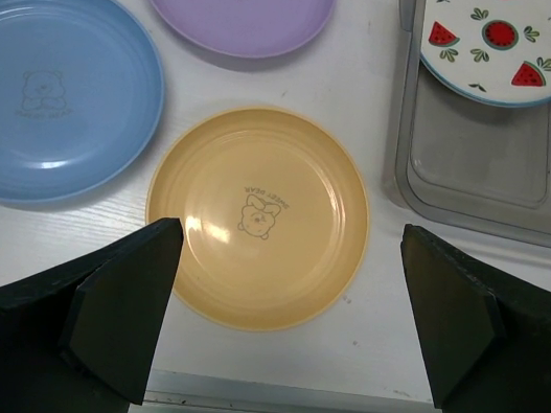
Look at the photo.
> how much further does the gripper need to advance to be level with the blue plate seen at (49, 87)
approx. 20.5 centimeters
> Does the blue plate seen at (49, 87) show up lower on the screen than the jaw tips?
no
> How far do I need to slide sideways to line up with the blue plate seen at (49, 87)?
21.7 centimeters to the left
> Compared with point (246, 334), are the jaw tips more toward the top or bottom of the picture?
top
